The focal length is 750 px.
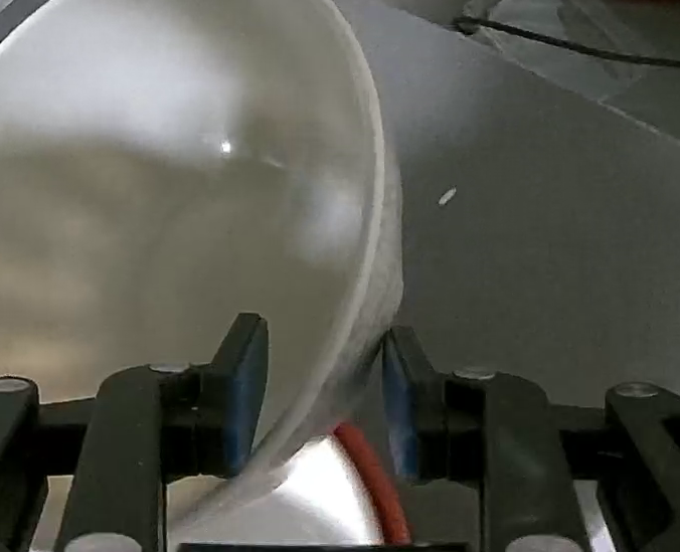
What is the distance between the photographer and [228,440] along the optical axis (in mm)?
96

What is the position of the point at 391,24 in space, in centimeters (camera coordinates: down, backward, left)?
(-13.7, -38.9, -2.9)

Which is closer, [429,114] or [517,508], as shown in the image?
[517,508]

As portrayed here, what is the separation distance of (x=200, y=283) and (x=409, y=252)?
14.5 centimetres

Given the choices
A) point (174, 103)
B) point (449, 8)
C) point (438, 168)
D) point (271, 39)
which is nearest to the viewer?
point (271, 39)

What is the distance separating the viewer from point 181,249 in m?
0.201

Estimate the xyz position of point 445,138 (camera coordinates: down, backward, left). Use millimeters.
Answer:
(-64, -343, -50)

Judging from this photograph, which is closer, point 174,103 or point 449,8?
point 174,103

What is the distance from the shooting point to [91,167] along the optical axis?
196 mm

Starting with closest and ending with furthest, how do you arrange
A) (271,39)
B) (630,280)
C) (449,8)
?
1. (271,39)
2. (630,280)
3. (449,8)

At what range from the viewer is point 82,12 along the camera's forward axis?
176 millimetres

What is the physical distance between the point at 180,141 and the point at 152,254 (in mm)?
33

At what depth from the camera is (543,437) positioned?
0.266 ft

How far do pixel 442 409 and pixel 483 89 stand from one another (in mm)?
277

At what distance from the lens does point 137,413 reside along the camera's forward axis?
8.4 centimetres

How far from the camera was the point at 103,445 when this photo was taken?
0.077m

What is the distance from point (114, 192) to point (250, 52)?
57 millimetres

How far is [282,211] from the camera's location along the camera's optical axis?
18.9cm

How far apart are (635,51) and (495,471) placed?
2.020ft

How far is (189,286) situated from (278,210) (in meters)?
0.032

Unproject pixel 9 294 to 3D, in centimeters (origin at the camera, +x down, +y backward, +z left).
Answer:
(0.7, -18.8, 8.9)

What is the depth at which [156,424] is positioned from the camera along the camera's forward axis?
8.2 centimetres

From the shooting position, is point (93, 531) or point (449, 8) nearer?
point (93, 531)
